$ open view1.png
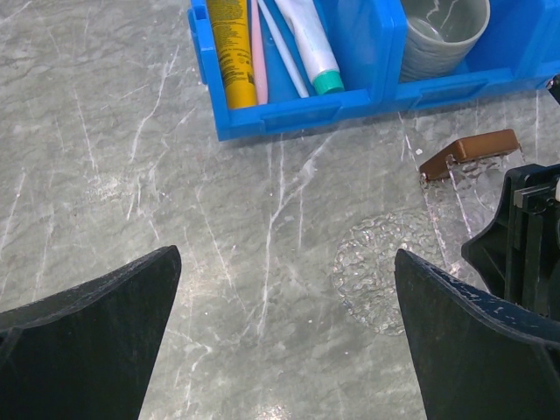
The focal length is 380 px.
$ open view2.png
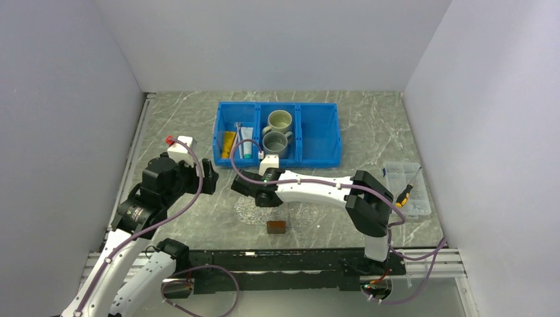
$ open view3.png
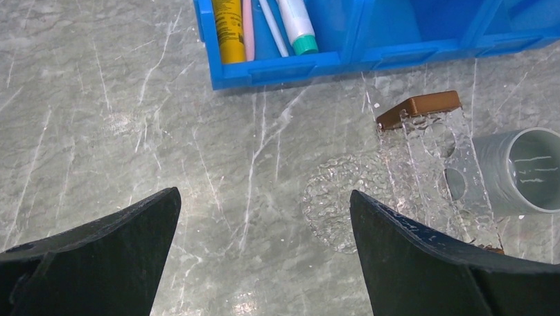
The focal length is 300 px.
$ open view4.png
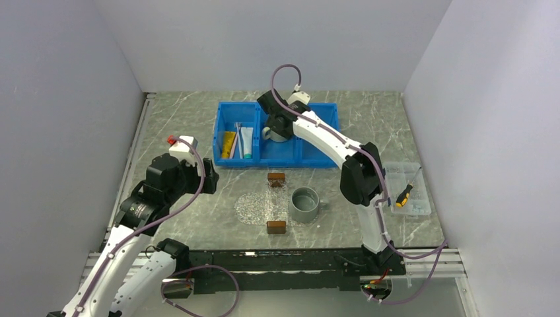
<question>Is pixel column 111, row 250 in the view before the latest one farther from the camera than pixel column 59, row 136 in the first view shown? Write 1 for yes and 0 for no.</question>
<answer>0</answer>
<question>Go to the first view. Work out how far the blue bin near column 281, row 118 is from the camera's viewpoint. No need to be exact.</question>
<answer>~34 centimetres</answer>
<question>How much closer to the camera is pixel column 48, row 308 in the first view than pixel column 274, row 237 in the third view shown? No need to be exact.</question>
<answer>25 centimetres</answer>
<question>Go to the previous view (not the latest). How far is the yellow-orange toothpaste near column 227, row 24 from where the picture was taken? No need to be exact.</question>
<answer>~34 centimetres</answer>
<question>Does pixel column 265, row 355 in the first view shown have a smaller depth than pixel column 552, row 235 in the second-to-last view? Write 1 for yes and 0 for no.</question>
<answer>1</answer>
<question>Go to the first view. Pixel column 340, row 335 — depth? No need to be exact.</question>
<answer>~35 centimetres</answer>
